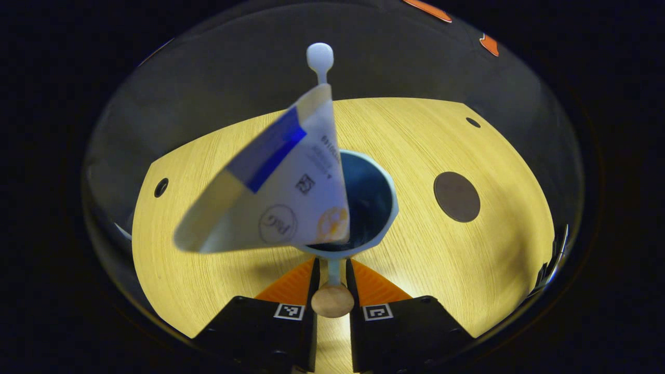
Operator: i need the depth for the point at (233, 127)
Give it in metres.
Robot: Roughly 0.344 m from the viewpoint.
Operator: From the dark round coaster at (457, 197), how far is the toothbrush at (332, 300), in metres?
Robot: I'd say 0.283 m.
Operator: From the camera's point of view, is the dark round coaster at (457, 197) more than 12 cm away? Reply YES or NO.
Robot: YES.
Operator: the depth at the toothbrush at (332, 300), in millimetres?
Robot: Depth: 78 mm.
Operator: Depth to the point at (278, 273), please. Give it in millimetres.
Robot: The depth is 195 mm.
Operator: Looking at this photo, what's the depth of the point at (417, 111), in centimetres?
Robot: Close to 37.3 cm.
